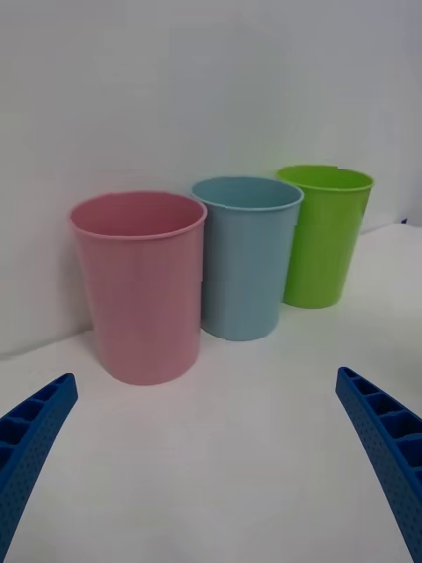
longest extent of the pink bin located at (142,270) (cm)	26
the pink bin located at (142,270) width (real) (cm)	14
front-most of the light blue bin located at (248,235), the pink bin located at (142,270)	pink bin
